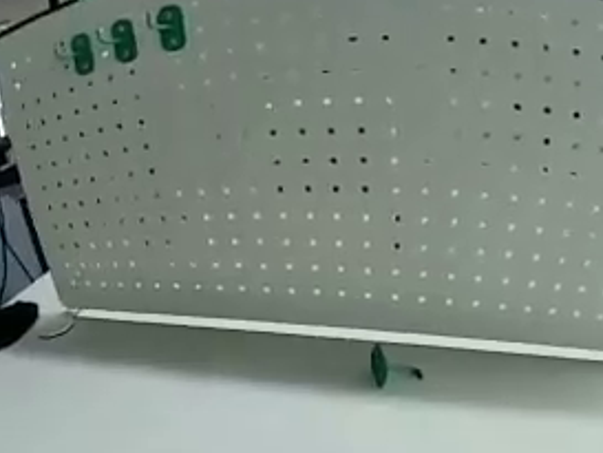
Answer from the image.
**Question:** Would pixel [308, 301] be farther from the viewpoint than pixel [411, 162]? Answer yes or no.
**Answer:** yes

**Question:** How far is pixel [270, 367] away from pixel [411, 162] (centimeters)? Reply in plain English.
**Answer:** The distance of pixel [270, 367] from pixel [411, 162] is about 22.6 cm.

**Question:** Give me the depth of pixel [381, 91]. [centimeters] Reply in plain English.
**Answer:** Along the camera's viewing axis, pixel [381, 91] is 37.0 cm out.

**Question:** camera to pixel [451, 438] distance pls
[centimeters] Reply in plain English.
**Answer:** The depth of pixel [451, 438] is 31.9 cm.

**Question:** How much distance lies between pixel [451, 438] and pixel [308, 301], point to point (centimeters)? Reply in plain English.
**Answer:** Measured in 3D, the distance from pixel [451, 438] to pixel [308, 301] is 19.7 cm.

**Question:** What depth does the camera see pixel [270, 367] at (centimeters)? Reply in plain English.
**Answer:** Looking through the camera, pixel [270, 367] is about 42.1 cm away.

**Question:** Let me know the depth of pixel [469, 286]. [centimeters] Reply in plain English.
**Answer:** The z-distance from the camera to pixel [469, 286] is 40.8 cm.

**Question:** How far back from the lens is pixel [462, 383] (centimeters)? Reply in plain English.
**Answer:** Relative to the camera, pixel [462, 383] sits at a depth of 38.1 cm.

